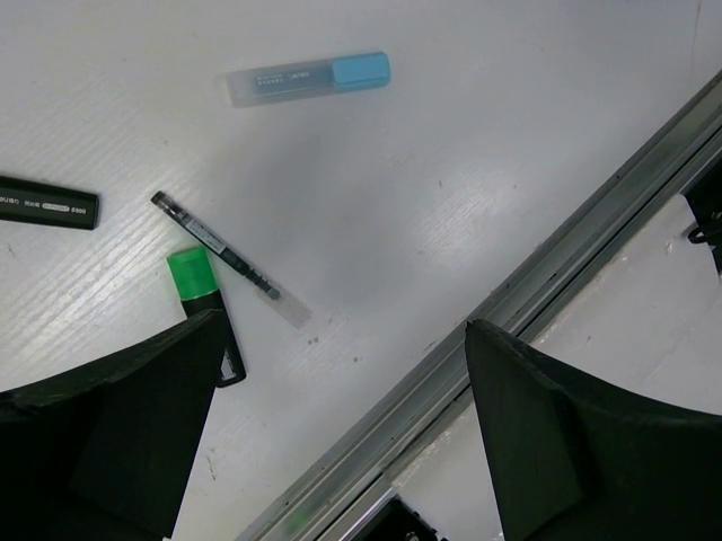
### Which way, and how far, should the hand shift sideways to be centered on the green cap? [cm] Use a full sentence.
Compared with the fingertips, the green cap sits off to the side by 11 cm to the left.

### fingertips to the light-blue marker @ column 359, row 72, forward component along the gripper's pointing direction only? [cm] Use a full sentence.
Projected onto the approach axis, the distance from the fingertips to the light-blue marker comes to 23 cm.

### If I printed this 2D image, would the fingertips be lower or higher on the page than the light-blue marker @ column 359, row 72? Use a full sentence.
The fingertips are lower in the 2D image.

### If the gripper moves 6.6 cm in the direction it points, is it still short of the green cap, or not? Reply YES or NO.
YES

